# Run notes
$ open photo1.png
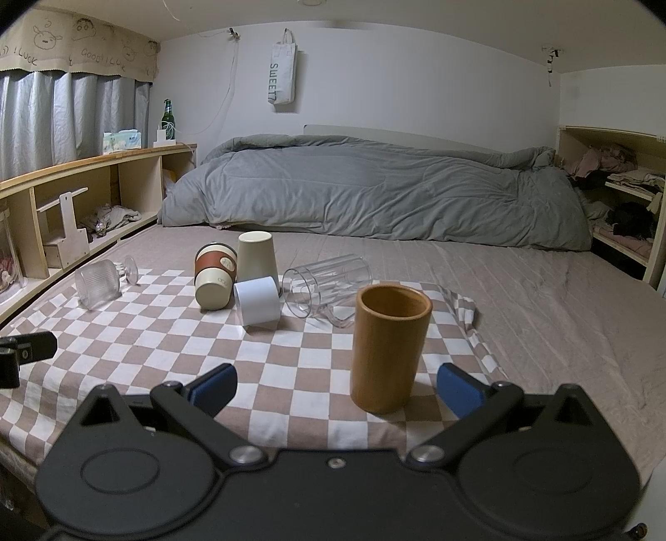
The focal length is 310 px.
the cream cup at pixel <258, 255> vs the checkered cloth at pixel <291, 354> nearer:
The checkered cloth.
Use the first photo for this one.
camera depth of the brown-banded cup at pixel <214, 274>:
45 cm.
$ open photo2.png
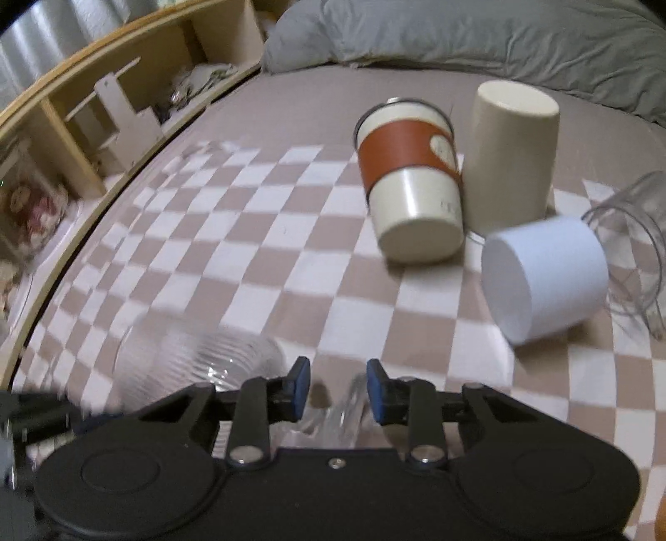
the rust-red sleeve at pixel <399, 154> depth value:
18 cm.
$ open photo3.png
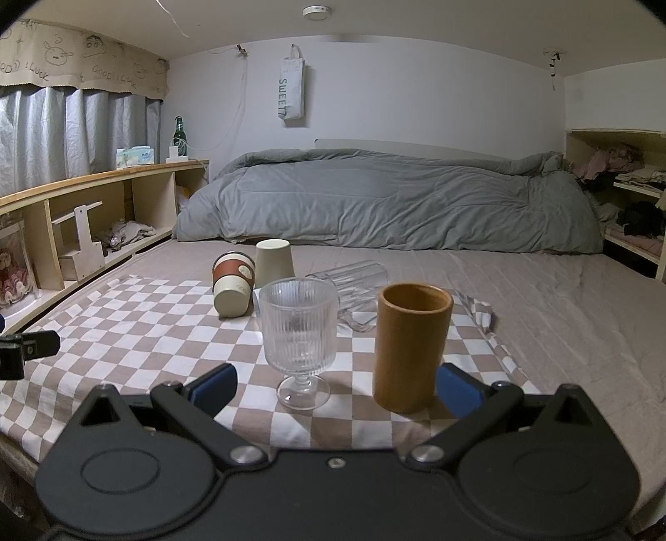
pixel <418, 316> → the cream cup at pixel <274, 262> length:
29 cm.
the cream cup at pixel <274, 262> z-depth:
48 cm.
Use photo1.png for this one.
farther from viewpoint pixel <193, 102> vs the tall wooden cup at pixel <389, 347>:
Pixel <193, 102>.
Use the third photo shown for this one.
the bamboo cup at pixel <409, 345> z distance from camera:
26 cm.
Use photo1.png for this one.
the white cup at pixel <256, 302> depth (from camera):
41 cm.
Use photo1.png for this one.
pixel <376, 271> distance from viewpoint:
83 cm.
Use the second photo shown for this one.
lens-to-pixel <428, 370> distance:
17 cm.
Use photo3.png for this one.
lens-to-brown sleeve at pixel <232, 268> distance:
49 cm.
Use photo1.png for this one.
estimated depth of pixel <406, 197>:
113 cm.
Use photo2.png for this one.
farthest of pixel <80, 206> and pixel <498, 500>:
Pixel <80, 206>.
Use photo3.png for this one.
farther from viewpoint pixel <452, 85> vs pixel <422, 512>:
Pixel <452, 85>.
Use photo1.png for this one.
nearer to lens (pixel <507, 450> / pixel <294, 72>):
Pixel <507, 450>.
